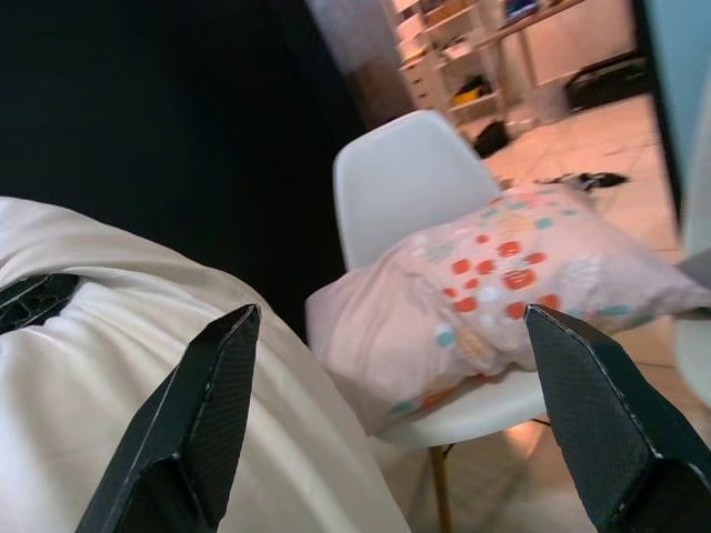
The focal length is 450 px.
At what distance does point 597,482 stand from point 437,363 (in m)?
0.648

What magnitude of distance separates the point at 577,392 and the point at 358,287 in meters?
0.785

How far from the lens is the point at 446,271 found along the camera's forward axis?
30.43 inches

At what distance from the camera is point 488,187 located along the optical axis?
934mm

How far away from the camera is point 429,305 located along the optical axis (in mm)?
746

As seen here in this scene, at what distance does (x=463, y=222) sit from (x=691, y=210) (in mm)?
376

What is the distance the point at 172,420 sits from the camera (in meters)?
0.073

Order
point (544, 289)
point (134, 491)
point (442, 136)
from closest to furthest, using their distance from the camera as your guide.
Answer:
point (134, 491), point (544, 289), point (442, 136)

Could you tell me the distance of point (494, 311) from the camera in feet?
2.277

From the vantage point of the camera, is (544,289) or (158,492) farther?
(544,289)

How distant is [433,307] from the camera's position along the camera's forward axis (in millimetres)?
742

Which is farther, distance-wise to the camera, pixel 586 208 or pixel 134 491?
pixel 586 208

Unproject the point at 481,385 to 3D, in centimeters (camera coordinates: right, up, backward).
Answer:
(20.7, -20.4, -73.7)

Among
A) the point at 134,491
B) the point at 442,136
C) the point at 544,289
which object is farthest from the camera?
the point at 442,136

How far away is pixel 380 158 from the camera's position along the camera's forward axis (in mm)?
992

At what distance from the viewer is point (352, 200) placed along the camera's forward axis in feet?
3.333

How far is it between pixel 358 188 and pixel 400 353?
427 millimetres

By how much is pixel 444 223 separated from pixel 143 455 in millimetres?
938

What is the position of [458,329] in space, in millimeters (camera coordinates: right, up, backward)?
(163, -108, -712)

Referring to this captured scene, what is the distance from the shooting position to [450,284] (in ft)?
2.462

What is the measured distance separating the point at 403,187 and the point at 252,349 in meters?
0.908

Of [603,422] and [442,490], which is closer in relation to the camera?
[603,422]

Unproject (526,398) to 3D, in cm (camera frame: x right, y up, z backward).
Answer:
(26.4, -21.2, -69.4)
